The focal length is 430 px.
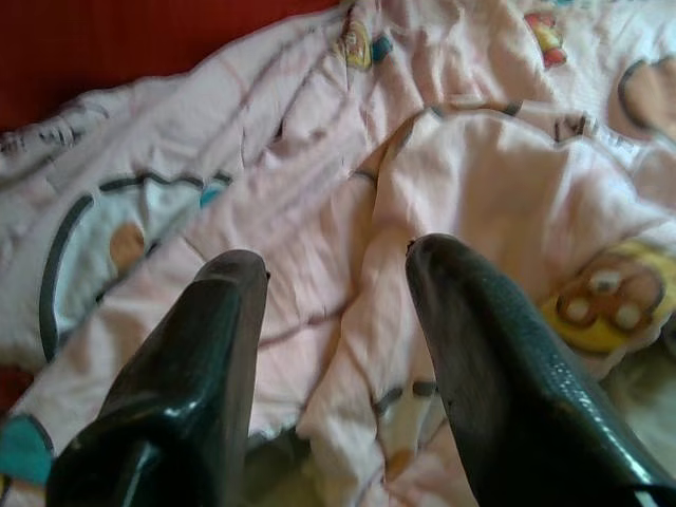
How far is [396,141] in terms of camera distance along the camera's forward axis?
349 mm

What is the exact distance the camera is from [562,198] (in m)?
0.257

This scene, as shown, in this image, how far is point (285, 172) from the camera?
0.377 metres

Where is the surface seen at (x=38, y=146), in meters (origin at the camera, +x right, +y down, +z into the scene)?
(-0.238, -0.085, 0.340)

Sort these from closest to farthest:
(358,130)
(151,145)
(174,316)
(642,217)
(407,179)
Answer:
(174,316) → (642,217) → (407,179) → (151,145) → (358,130)

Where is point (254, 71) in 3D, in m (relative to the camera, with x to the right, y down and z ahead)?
(-0.086, -0.193, 0.453)

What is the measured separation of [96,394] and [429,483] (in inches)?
8.63

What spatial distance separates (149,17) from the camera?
1.237ft

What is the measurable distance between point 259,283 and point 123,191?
28.8cm

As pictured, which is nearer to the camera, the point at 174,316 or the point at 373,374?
the point at 174,316

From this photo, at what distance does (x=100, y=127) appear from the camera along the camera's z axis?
36.2 cm

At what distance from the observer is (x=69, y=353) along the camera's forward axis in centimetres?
28.7

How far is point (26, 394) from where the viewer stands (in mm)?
276

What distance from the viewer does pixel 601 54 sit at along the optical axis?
1.746ft

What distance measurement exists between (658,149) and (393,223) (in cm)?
22.0

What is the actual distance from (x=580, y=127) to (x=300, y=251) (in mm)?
244

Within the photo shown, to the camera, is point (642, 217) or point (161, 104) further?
point (161, 104)

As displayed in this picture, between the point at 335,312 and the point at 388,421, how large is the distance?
0.242 feet

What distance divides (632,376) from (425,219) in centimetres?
19.1

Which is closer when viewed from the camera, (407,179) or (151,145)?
(407,179)

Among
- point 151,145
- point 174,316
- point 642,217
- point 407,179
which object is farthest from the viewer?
point 151,145

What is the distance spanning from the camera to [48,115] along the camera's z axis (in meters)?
0.368

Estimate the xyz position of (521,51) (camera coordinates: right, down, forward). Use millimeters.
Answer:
(233, -247, 517)
